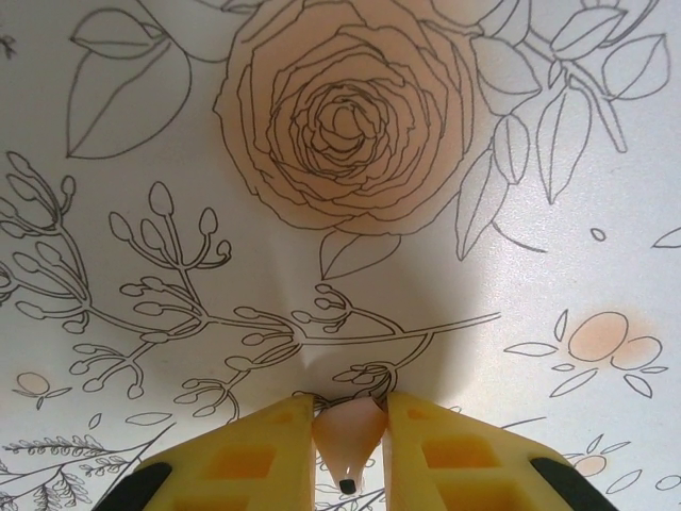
<question>Checking: how far is pixel (391, 169) from my camera right now, in centimetres? Round it. Tell me briefly.</question>
<answer>Approximately 7 cm.</answer>
<question>Depth of pixel (623, 270) from the viewer, in centimetres? Round it. Answer in a sentence.</question>
<answer>It's roughly 7 cm from the lens.</answer>
<question>need distance pixel (623, 270) to pixel (276, 299)
(in centimetres) Round it. Tell me briefly.</question>
<answer>approx 6 cm</answer>
